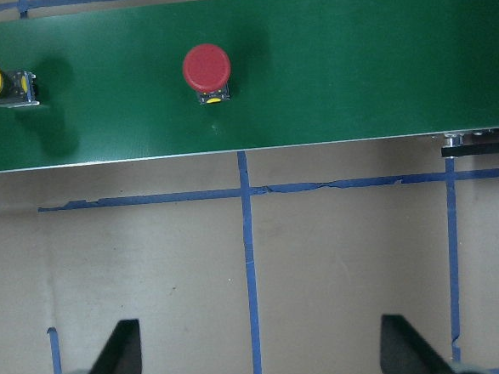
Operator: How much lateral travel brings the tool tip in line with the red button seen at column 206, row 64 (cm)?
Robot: left: 3.0 centimetres
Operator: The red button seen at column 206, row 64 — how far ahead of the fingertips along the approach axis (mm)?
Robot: 176 millimetres
